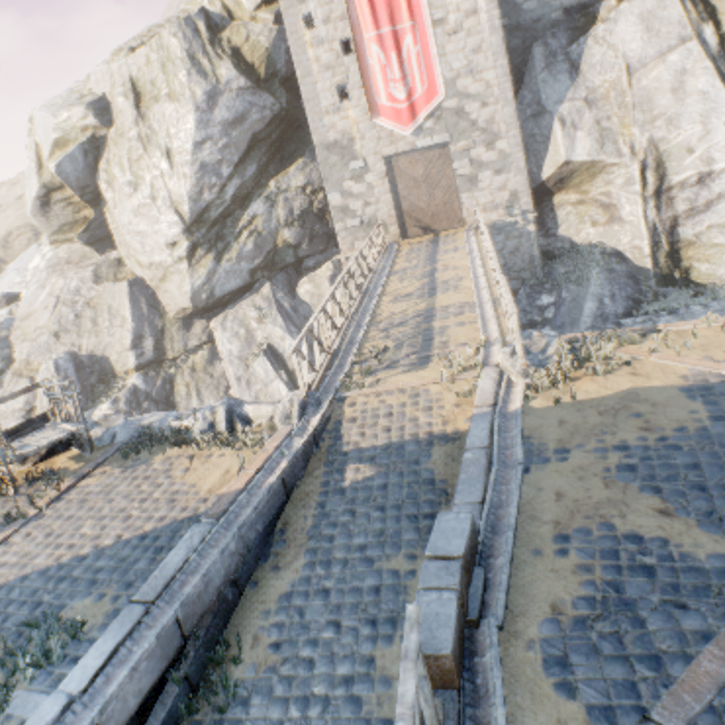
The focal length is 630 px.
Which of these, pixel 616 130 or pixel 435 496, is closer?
pixel 435 496

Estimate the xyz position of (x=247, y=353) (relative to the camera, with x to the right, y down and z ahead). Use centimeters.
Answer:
(-577, -54, 3065)

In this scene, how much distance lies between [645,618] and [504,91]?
25121 millimetres

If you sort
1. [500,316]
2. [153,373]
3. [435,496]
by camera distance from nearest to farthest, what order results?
[435,496] → [500,316] → [153,373]

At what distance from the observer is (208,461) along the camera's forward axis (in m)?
11.6

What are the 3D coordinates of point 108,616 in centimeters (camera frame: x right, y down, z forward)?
(-323, 316, 794)

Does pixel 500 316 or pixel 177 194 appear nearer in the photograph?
pixel 500 316

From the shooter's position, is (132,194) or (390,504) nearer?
(390,504)

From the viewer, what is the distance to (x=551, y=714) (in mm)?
5617

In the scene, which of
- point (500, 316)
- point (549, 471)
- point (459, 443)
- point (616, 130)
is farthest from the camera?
point (616, 130)

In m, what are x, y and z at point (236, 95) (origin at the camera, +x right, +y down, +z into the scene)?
(-6.18, -13.04, 28.88)

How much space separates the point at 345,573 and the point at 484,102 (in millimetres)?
23728

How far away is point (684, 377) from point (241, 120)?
81.0 ft

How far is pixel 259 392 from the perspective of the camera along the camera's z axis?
100 ft

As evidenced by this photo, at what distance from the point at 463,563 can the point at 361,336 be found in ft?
32.3

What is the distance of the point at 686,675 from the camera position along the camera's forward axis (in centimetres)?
572

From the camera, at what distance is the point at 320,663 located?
26.1ft

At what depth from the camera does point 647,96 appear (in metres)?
25.8

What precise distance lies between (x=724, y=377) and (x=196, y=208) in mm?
24876

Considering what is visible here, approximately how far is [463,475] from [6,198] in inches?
3176

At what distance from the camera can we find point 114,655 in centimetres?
715

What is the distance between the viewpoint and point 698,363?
11.0m

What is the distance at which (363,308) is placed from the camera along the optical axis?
18890 mm
